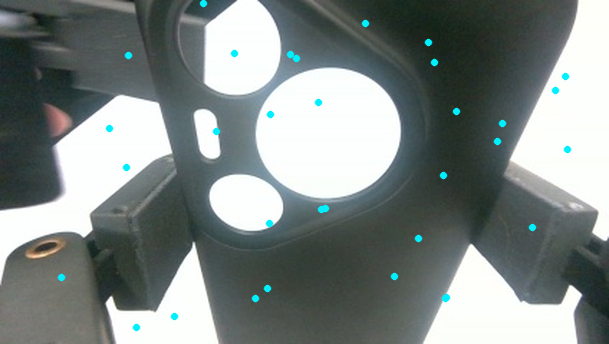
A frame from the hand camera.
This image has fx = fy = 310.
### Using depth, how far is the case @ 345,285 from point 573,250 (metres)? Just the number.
0.054

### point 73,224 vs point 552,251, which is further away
point 73,224

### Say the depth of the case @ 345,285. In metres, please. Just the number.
0.090

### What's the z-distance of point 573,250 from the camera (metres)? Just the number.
0.067

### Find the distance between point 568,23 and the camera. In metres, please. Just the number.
0.060

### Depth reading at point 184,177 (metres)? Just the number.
0.078

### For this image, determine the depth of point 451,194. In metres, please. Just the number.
0.078

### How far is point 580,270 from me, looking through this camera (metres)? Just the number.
0.066

